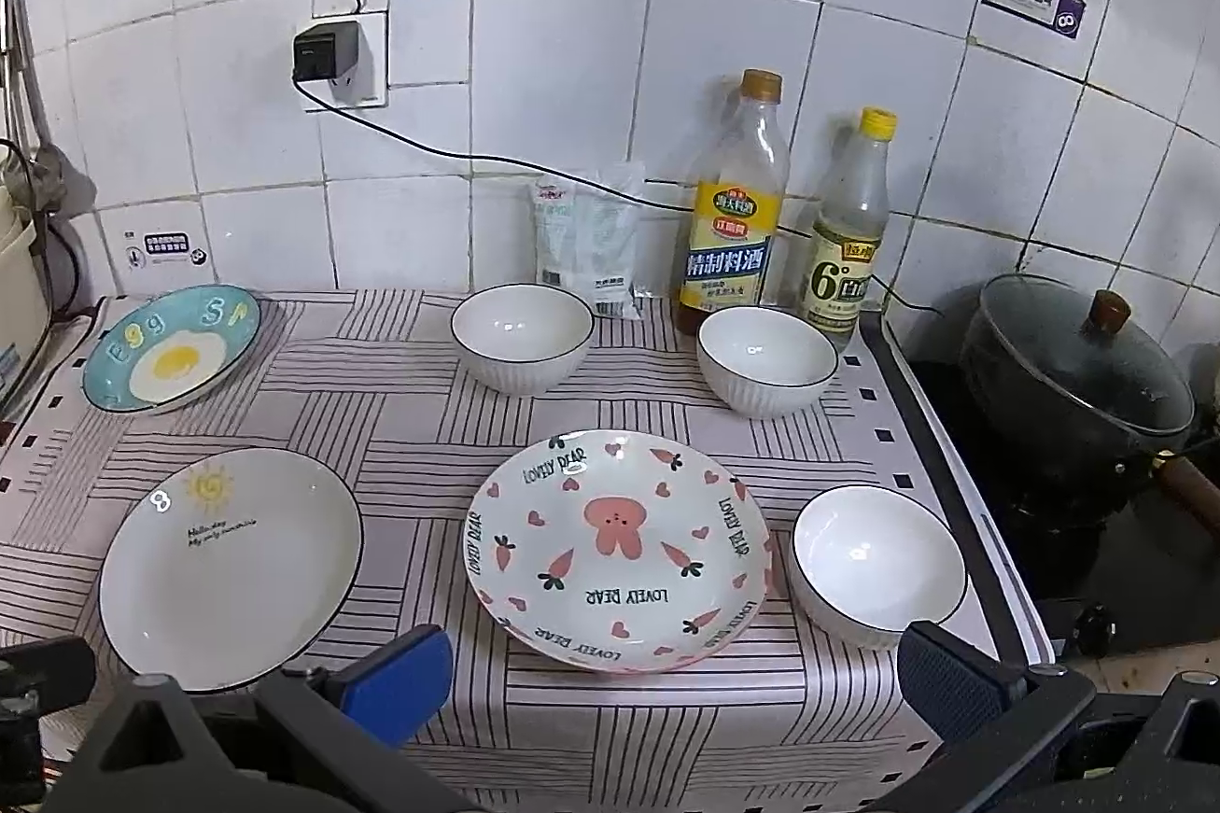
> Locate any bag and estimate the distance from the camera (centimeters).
(591, 238), 61.9 centimetres
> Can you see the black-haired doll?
no
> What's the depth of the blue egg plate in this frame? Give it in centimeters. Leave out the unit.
55.2
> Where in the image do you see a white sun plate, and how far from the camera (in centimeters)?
(231, 565), 41.8 centimetres
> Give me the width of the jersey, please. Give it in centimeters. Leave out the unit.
no jersey in this image
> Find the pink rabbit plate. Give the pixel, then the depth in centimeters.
(619, 551), 47.2 centimetres
